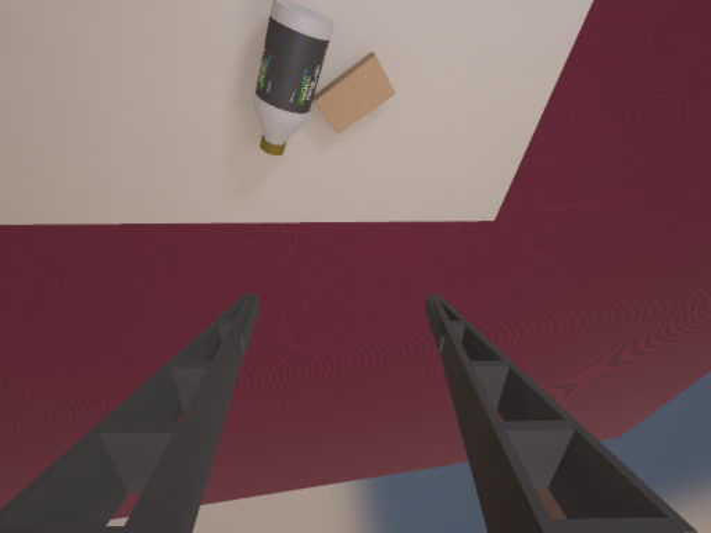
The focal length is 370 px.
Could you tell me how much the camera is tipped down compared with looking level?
approximately 46°

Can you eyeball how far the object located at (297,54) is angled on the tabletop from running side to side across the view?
approximately 69°

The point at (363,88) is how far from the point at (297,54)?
approximately 10.1 cm

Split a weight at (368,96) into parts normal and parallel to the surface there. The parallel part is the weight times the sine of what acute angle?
approximately 0°

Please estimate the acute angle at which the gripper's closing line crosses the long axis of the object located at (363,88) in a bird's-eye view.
approximately 34°

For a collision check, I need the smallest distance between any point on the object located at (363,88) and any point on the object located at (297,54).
approximately 0.6 cm

